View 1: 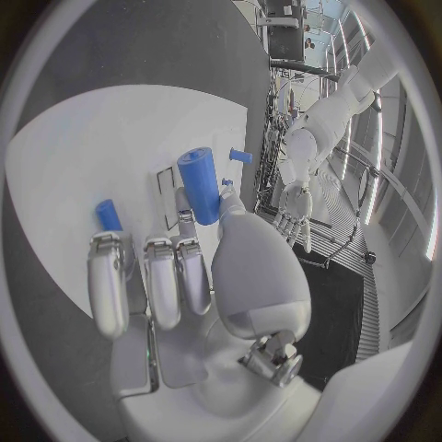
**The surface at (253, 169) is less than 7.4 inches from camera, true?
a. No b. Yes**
a. No

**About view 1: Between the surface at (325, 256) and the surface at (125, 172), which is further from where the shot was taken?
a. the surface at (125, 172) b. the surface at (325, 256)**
b. the surface at (325, 256)

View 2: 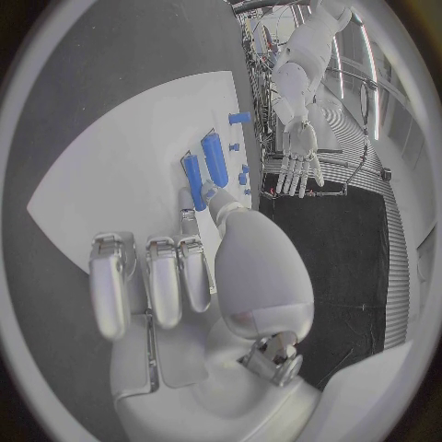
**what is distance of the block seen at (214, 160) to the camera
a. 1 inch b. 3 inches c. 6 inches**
c. 6 inches

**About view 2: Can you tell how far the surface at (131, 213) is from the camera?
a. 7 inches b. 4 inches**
b. 4 inches

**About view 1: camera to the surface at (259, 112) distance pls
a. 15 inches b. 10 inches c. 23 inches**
a. 15 inches

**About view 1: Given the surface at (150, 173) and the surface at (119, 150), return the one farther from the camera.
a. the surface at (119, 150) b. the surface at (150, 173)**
b. the surface at (150, 173)

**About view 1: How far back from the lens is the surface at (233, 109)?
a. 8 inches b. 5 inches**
a. 8 inches

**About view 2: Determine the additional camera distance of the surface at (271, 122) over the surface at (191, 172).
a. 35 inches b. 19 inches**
b. 19 inches

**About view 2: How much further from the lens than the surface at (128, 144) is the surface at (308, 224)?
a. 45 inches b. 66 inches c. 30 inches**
c. 30 inches

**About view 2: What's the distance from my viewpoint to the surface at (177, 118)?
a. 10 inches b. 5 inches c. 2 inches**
b. 5 inches

